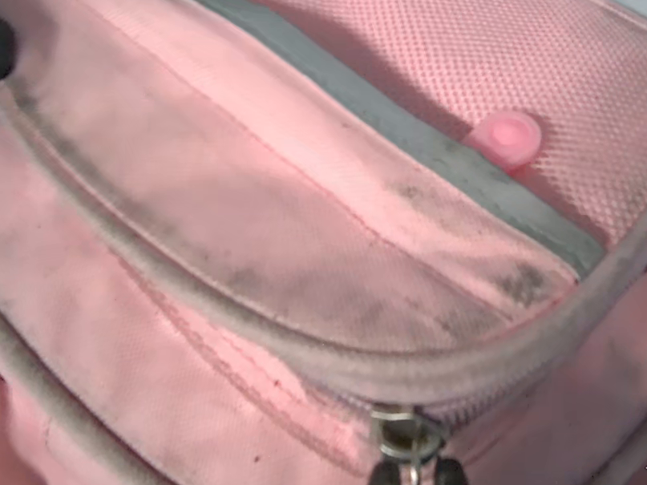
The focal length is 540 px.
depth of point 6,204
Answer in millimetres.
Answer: Point 6,204 sits about 156 mm away.
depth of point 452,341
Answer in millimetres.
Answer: Point 452,341 sits about 107 mm away.
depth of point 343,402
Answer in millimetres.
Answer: Point 343,402 sits about 115 mm away.
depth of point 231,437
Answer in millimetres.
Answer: Point 231,437 sits about 130 mm away.
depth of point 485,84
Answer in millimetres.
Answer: Point 485,84 sits about 141 mm away.
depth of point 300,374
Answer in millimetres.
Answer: Point 300,374 sits about 118 mm away.
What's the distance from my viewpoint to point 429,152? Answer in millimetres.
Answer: Depth: 122 mm.
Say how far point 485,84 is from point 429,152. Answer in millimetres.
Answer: The distance is about 35 mm.
